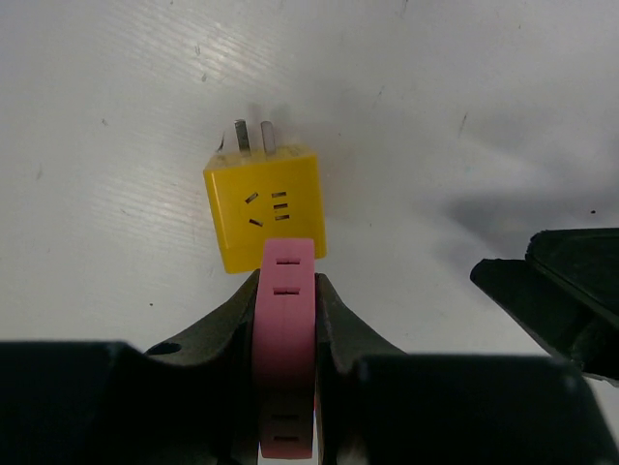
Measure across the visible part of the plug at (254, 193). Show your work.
True size ≈ 5.7 cm
Endpoints: (209, 202), (319, 181)
Apparent size = √((319 - 209)² + (202 - 181)²) = 112 px
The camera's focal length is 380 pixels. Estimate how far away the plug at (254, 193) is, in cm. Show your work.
Depth = focal length × true size / apparent size = 380 × 5.7 / 112 = 19.3 cm
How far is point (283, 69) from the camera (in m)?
0.232
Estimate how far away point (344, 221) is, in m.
0.271
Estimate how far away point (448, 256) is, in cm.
29.5
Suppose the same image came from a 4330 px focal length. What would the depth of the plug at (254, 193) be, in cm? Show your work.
Depth = focal length × true size / apparent size = 4330 × 5.7 / 112 = 220.4 cm
